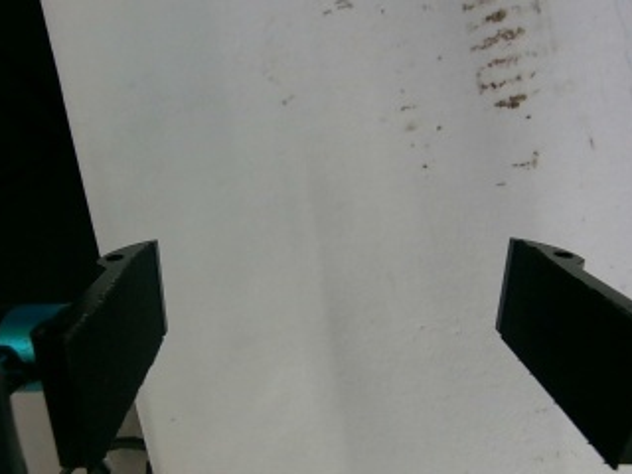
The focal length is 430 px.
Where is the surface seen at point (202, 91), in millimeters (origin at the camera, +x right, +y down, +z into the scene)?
(-63, -80, 233)

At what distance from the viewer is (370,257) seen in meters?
0.238

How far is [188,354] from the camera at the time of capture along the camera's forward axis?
0.240 metres

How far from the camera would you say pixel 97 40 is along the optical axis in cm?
23.0

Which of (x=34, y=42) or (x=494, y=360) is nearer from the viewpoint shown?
(x=494, y=360)

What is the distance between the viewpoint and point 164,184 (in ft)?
0.771

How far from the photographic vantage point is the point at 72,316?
0.220 feet

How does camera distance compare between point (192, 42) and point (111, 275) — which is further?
point (192, 42)

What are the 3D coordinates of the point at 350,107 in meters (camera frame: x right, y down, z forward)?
(0.018, -0.070, 0.234)

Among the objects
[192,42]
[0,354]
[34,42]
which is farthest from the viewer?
[34,42]

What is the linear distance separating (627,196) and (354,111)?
0.151m

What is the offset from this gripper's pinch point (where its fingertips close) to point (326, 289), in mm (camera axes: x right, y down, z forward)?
(5, 23, 126)

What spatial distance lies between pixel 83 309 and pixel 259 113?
183 mm

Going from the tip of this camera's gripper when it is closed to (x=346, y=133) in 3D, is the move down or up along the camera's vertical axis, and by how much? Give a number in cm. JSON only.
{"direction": "up", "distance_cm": 6.3}

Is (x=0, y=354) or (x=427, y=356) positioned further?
(x=427, y=356)

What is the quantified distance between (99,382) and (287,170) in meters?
0.178

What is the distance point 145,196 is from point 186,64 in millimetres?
77

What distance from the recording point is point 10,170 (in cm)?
33.3

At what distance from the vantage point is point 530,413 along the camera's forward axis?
0.243m

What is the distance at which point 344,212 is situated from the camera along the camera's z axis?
23.7 centimetres

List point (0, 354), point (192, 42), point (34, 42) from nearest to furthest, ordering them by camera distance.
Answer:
1. point (0, 354)
2. point (192, 42)
3. point (34, 42)

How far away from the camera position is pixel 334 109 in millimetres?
234

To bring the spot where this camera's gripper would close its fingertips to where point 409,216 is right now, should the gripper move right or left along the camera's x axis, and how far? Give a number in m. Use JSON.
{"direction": "right", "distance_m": 0.050}

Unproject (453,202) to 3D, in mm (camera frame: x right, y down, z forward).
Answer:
(73, -19, 237)

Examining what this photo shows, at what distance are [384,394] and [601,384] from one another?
0.580 ft

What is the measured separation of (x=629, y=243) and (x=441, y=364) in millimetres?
118

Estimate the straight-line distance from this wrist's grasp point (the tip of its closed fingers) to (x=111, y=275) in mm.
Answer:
52
